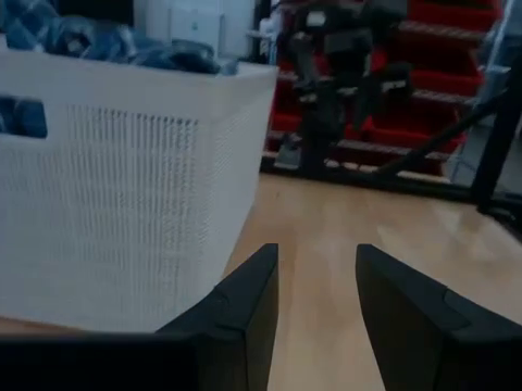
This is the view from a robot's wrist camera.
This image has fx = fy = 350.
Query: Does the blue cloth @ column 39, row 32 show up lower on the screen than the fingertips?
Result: no
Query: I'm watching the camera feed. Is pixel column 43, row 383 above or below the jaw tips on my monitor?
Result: below
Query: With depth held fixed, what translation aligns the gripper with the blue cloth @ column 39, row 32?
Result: 8.1 inches left, 3.4 inches up
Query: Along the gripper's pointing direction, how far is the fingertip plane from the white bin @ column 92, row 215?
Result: 4.3 inches
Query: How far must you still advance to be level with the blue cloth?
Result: 8.1 inches
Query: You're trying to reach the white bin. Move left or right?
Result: left
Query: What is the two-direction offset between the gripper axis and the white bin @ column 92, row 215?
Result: 5.3 inches left, 1.2 inches down
